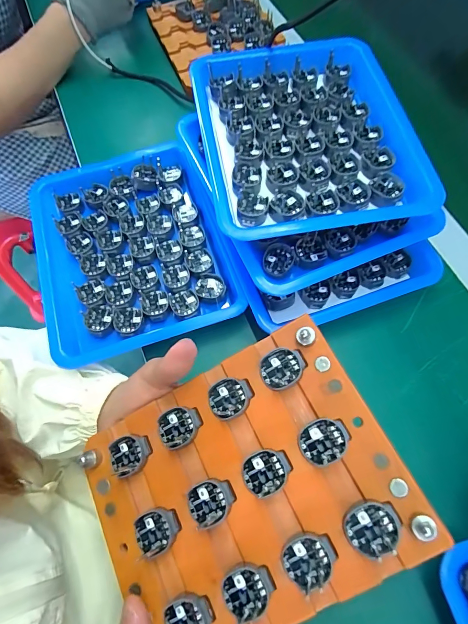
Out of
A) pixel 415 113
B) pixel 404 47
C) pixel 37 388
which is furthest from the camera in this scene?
pixel 415 113

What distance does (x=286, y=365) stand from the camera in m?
0.23

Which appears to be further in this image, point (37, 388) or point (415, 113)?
point (415, 113)

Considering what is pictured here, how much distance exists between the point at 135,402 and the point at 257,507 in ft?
0.36

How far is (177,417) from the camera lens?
9.52 inches

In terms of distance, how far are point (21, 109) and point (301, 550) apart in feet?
1.89

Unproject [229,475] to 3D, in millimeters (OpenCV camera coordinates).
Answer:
(-3, 104, 225)

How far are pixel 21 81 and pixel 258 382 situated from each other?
48.4 centimetres

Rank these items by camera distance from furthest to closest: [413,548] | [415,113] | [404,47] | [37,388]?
[415,113]
[404,47]
[37,388]
[413,548]

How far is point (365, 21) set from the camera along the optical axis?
1201 millimetres

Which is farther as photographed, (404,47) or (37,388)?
(404,47)

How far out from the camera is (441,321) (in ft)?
1.05

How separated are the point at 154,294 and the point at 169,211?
0.310 ft

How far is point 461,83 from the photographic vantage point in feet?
3.99

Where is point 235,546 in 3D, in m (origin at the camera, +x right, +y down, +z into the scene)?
(0.001, 0.142, 0.215)

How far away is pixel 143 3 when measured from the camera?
521 millimetres

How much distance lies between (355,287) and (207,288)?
0.442 ft

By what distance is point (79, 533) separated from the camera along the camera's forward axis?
1.060ft

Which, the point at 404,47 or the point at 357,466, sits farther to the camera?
the point at 404,47

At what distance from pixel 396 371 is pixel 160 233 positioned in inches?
10.01

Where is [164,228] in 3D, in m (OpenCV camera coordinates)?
(-0.070, -0.084, 0.357)

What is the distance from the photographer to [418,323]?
0.32m

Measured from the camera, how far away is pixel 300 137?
0.32 meters
